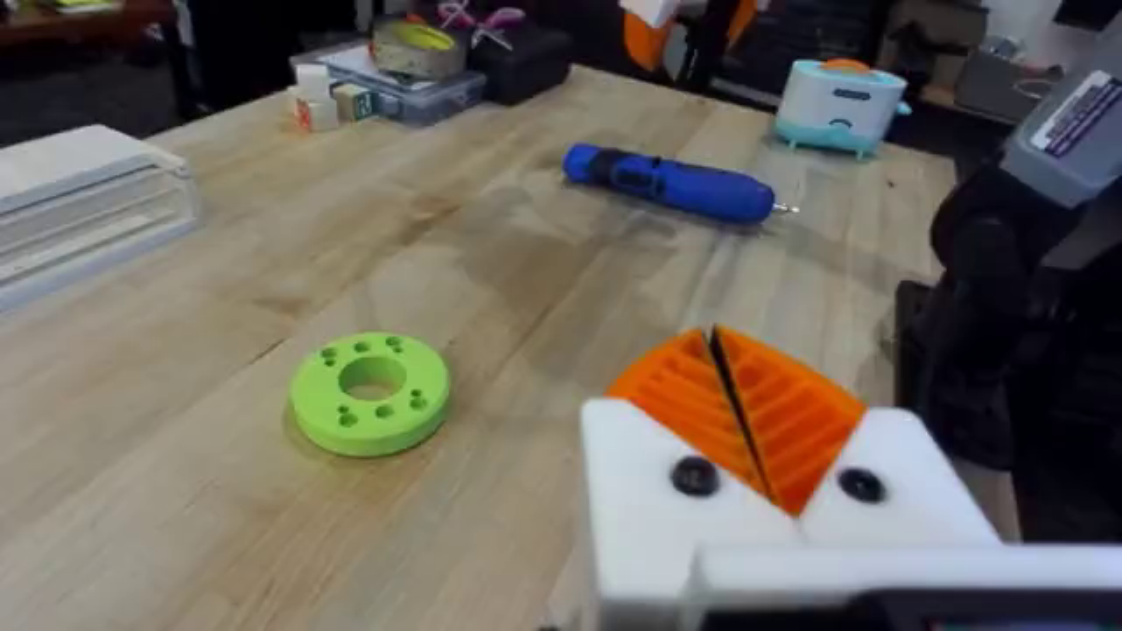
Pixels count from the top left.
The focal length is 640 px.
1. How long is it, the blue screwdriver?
9.5 inches
